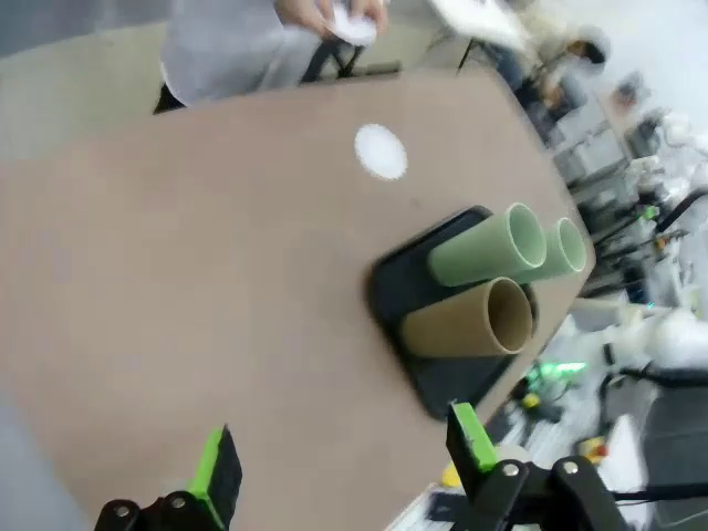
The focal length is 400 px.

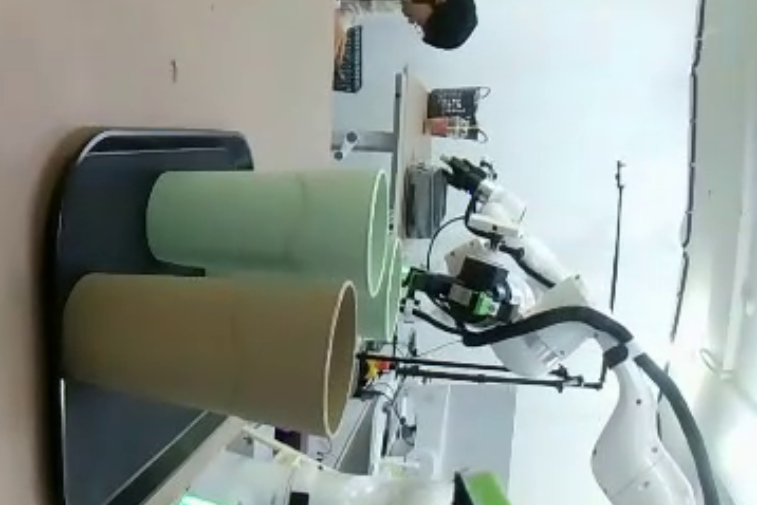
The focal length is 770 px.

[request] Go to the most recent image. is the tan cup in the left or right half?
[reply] left
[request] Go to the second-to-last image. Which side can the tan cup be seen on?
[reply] right
